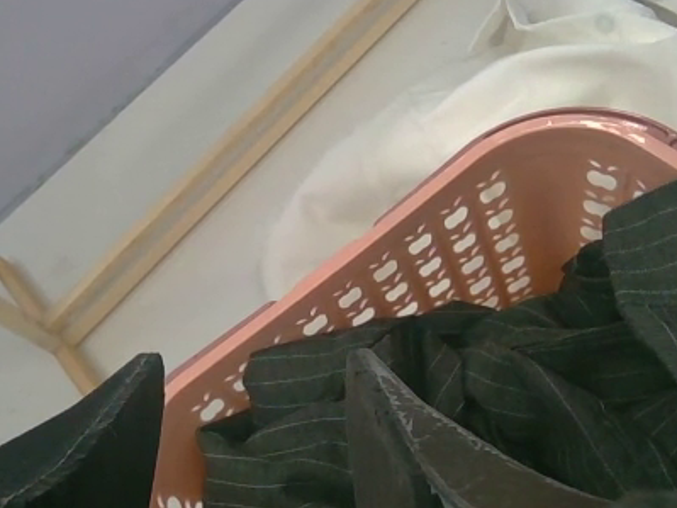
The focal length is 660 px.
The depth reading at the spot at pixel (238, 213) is 567 mm.
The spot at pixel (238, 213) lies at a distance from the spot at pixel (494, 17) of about 255 mm.
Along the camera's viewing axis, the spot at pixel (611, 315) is 353 mm out.
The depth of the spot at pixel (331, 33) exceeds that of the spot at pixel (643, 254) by 303 mm.
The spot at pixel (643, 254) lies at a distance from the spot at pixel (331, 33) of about 383 mm.
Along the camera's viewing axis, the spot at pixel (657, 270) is 271 mm out.
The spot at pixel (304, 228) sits 468 mm from the camera.
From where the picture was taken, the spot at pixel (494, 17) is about 464 mm away.
